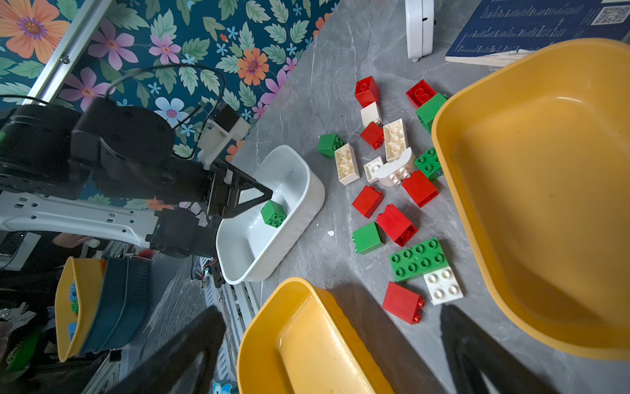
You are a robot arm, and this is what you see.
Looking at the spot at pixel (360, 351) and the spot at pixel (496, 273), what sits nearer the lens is the spot at pixel (496, 273).
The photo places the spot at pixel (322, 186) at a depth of 0.409 meters.
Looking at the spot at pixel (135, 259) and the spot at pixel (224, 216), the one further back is the spot at pixel (135, 259).
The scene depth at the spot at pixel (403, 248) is 0.299 meters.
